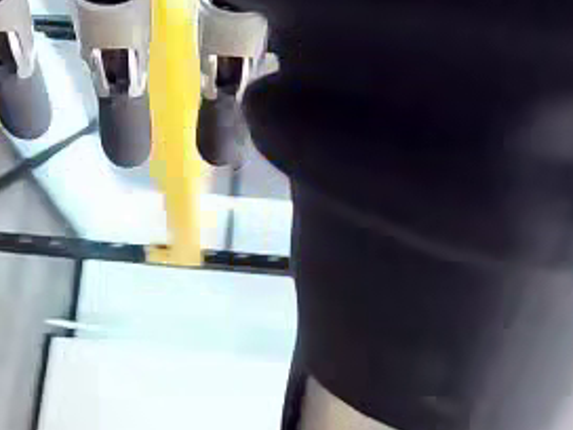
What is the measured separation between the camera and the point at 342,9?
6.2cm

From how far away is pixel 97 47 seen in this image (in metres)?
0.16

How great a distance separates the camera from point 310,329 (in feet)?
0.28

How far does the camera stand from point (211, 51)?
175 millimetres

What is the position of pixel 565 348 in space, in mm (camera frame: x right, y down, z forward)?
(30, 15, 71)

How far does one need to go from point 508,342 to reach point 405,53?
0.03 metres

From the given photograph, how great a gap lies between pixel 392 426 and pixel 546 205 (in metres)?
0.04

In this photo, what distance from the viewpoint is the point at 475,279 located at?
2.59 inches

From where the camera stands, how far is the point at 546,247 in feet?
0.20

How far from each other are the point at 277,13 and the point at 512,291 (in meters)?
0.04

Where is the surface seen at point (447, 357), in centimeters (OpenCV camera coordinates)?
(1.8, 1.6, 7.4)

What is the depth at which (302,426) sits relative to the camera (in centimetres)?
9.3

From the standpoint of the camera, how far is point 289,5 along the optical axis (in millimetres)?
67

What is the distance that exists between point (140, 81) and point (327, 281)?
0.401 feet

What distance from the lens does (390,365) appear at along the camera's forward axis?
0.08m

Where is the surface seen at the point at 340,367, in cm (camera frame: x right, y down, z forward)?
(0.7, 2.0, 8.2)

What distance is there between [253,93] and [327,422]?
0.148 ft
